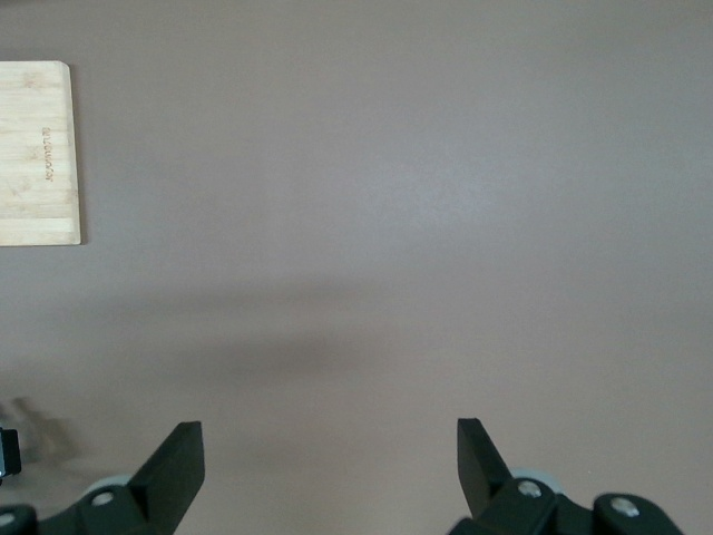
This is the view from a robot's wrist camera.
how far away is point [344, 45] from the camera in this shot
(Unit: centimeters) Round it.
About 56 centimeters

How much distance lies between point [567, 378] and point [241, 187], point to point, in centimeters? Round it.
About 52 centimeters

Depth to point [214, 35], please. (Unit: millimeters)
About 564 millimeters

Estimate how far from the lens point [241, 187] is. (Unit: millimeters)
About 579 millimeters

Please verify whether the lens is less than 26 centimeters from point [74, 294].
No

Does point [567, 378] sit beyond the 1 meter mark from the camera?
No

